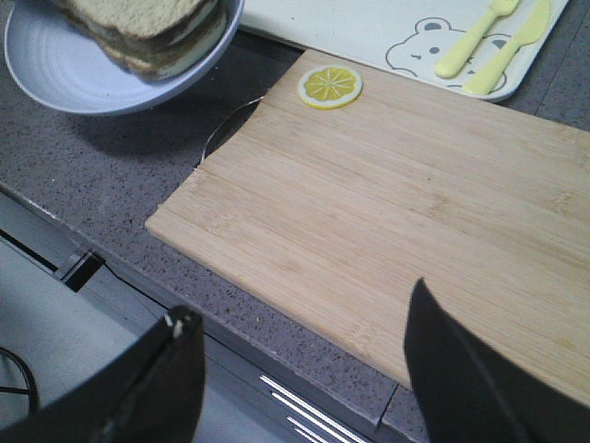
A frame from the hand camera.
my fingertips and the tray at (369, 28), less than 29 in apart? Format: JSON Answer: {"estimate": true}
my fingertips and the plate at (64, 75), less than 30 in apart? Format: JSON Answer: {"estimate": true}
